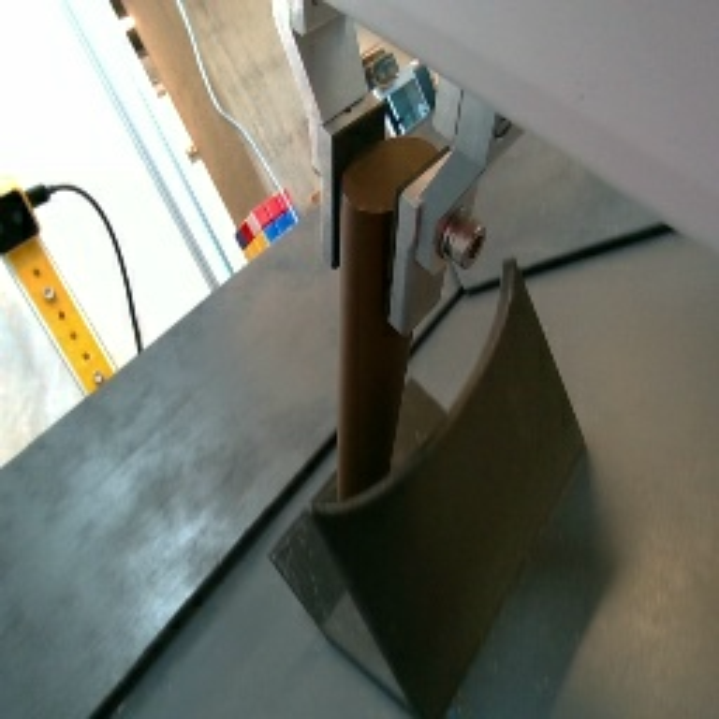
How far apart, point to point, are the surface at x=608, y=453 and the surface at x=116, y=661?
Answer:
I'd say 323 mm.
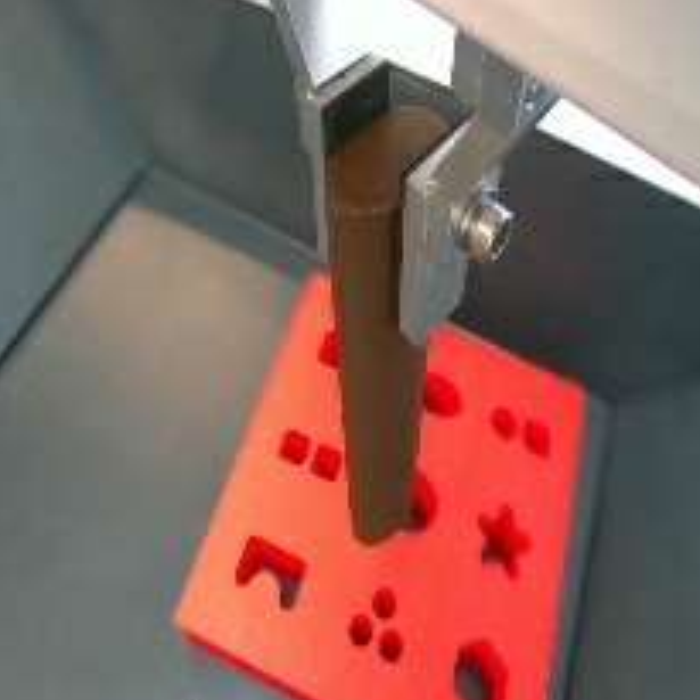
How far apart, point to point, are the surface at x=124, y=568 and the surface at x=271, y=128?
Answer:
I'd say 299 mm.
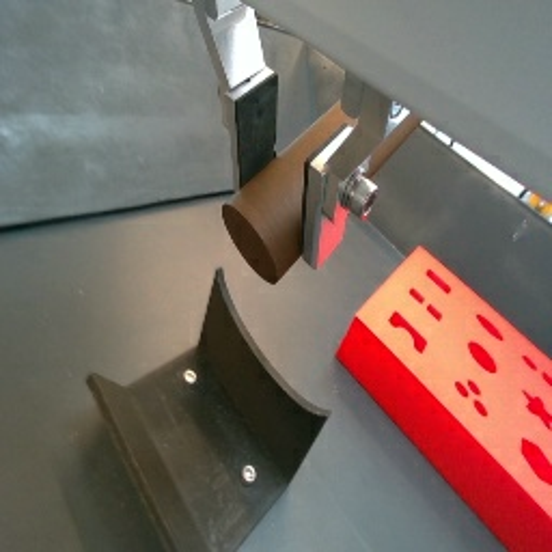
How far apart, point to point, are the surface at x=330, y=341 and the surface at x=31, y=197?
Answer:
I'd say 329 mm.
